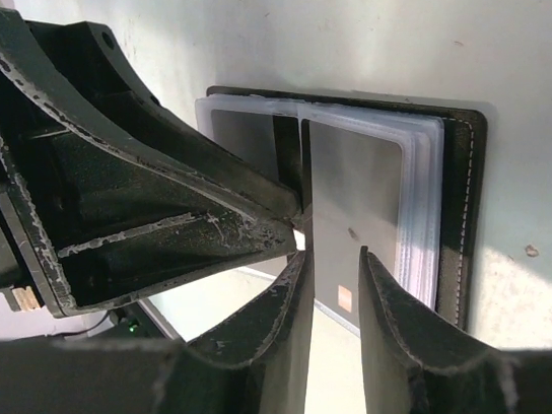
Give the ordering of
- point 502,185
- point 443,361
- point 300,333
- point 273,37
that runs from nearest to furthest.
point 443,361 < point 300,333 < point 502,185 < point 273,37

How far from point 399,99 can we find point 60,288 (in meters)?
0.133

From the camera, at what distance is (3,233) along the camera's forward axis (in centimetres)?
15.6

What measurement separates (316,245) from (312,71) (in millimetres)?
75

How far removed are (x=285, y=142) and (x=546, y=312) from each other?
12.2 centimetres

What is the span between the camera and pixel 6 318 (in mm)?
729

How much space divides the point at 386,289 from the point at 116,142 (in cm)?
10.1

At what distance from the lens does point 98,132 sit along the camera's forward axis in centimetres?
15.0

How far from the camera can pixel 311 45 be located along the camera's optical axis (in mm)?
176

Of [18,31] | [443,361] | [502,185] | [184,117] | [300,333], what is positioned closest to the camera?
[443,361]

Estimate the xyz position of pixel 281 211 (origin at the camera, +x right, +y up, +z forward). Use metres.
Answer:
(0.003, -0.002, 0.204)

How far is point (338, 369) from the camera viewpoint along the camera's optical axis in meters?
0.231

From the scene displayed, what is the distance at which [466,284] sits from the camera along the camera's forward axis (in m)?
0.146

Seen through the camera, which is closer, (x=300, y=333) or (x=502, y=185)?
(x=300, y=333)

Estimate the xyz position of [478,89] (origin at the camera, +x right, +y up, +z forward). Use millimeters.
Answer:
(61, 36, 125)

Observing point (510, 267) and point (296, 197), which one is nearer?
point (510, 267)

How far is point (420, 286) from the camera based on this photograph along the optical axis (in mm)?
155

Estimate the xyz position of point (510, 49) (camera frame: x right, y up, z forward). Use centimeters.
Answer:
(6.5, 4.4, 11.4)

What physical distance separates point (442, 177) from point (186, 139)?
0.112m

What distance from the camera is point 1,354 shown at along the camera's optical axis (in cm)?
3.7

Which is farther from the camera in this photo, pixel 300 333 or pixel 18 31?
pixel 18 31

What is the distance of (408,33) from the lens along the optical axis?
13.9cm

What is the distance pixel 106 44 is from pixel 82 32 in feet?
0.038
